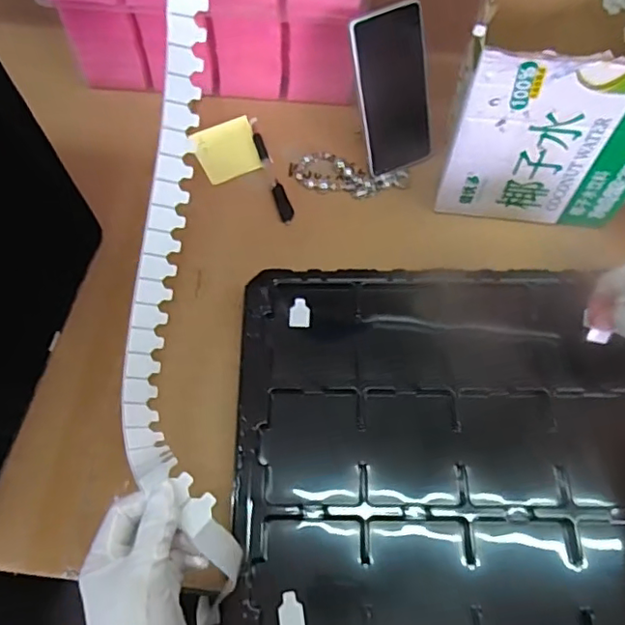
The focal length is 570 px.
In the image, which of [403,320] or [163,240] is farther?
[403,320]

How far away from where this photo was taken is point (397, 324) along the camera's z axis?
1.731 ft

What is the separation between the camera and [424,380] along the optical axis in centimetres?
50.6

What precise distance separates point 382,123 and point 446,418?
31.8 centimetres

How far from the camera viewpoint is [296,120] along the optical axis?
26.43 inches

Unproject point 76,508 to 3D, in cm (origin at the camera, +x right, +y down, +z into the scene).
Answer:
(-20.8, 17.3, 50.3)

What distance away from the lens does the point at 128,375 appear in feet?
1.48

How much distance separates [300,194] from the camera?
24.66 inches

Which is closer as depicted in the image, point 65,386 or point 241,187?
point 65,386

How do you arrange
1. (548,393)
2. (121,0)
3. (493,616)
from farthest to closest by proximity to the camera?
(121,0), (548,393), (493,616)

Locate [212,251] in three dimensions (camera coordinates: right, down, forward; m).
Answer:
(-0.105, -0.063, 0.595)

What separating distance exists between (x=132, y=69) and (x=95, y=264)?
0.23 meters

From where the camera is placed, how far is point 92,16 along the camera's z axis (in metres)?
0.61

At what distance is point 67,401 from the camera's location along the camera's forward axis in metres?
0.54

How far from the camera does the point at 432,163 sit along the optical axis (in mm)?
640

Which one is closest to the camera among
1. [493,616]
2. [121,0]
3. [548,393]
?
[493,616]

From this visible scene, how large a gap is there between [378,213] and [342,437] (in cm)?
26.0

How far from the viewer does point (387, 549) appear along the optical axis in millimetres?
450

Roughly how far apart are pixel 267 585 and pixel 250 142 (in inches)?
18.10

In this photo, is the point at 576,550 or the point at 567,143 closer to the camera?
the point at 576,550

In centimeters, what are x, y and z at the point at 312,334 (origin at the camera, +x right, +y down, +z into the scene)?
(0.0, 2.1, 53.6)

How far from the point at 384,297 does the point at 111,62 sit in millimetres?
416

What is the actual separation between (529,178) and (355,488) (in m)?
0.34
